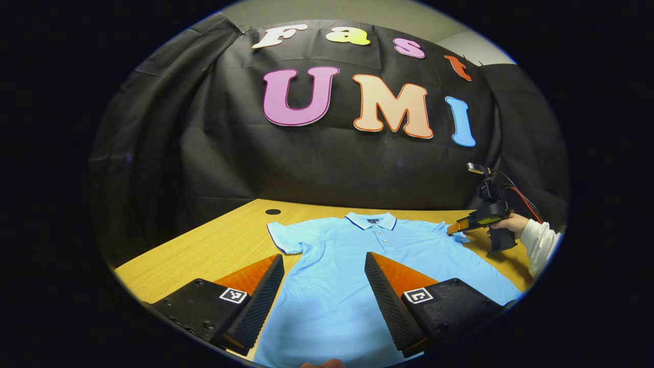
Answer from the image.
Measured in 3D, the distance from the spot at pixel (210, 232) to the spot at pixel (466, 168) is 987 mm.
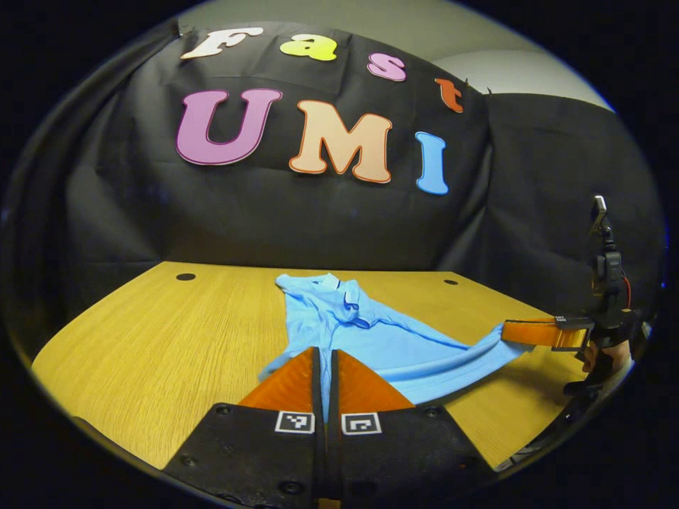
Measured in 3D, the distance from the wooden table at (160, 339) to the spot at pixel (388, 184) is 765 mm.
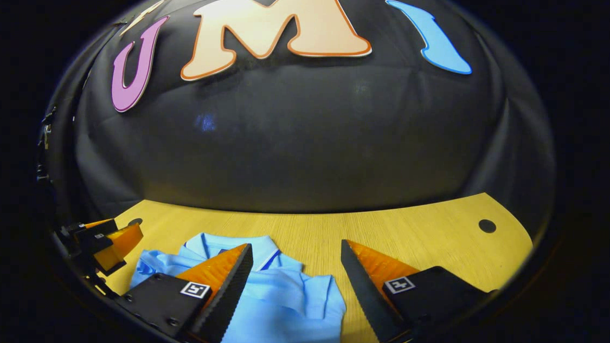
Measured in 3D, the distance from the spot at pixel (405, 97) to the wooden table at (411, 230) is 274 mm.
